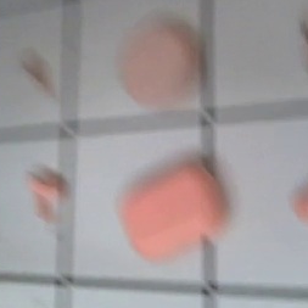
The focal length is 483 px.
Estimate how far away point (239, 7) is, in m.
0.290
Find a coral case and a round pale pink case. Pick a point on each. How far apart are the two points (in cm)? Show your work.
Coral case: pixel (171, 208), depth ≈ 26.9 cm
Round pale pink case: pixel (161, 60), depth ≈ 28.3 cm
Gap in the image plane ≈ 8.6 cm
Depth gap = 28.3 - 26.9 = 1.4 cm
Total distance = sqrt(gap in the image plane^2 + depth gap^2) = sqrt(8.6^2 + 1.4^2) = 8.7 cm
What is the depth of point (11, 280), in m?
0.329
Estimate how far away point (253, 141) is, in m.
0.275
